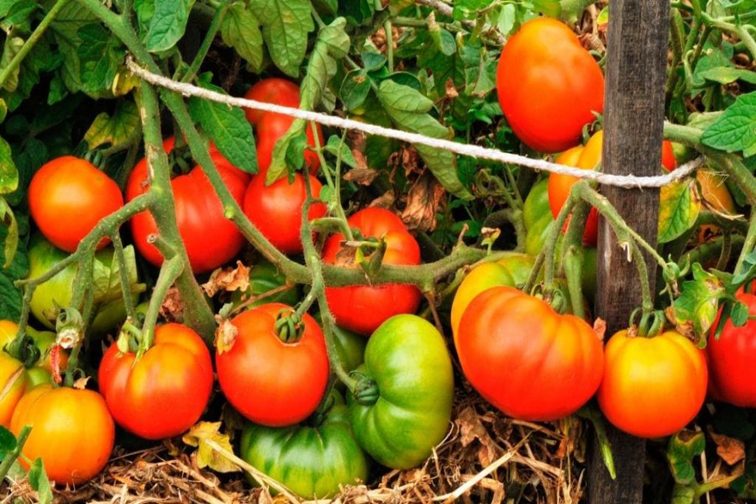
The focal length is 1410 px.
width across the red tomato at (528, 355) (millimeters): 95
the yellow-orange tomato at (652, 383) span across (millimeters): 71
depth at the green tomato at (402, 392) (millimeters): 948
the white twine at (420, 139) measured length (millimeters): 376
